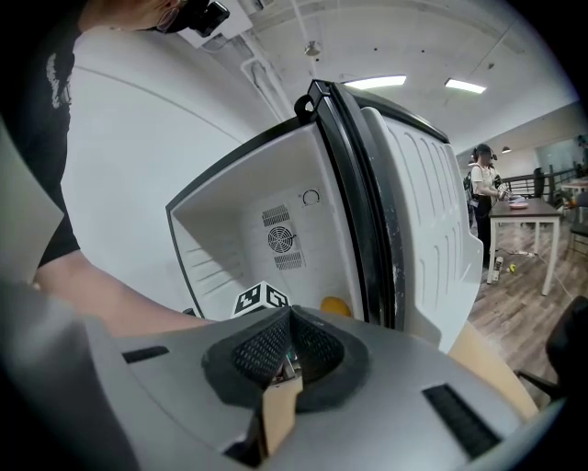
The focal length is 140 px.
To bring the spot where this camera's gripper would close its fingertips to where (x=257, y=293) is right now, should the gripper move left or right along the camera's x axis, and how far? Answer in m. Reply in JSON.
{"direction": "left", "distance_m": 0.052}

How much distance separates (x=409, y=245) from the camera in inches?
4.15

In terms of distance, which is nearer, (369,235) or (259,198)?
(369,235)

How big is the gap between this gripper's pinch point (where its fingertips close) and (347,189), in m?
0.11

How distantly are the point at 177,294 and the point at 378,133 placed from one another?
75.3cm

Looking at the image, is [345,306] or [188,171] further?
[188,171]

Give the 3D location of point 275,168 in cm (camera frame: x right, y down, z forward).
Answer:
(-3.2, -11.4, 22.0)

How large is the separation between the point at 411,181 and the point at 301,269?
334 mm

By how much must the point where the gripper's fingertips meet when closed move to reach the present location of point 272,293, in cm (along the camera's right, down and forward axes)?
(-3.0, 4.5, 11.6)

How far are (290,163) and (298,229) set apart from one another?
195 mm

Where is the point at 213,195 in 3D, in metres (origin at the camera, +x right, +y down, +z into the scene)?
(-0.162, -0.082, 0.251)

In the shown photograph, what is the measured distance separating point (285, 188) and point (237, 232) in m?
0.22

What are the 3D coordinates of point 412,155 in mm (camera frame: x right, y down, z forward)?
(155, -106, 135)

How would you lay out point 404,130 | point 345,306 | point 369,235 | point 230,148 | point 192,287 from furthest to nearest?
point 230,148, point 345,306, point 192,287, point 404,130, point 369,235

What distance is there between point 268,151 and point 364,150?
12.8 cm

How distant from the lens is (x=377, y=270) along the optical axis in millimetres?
114

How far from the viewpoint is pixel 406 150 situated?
0.431 feet

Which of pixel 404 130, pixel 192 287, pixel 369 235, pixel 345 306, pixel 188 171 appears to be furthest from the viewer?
pixel 188 171

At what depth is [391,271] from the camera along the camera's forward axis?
0.347ft

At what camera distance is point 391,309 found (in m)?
0.11

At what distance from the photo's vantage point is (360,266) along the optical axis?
0.15 meters

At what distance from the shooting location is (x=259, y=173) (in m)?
0.22

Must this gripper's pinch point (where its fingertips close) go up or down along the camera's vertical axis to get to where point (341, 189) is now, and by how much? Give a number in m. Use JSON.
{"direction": "up", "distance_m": 0.106}

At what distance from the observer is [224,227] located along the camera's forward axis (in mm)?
402

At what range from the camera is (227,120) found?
100.6cm

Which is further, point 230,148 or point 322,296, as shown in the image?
point 230,148

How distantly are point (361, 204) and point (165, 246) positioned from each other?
2.282ft
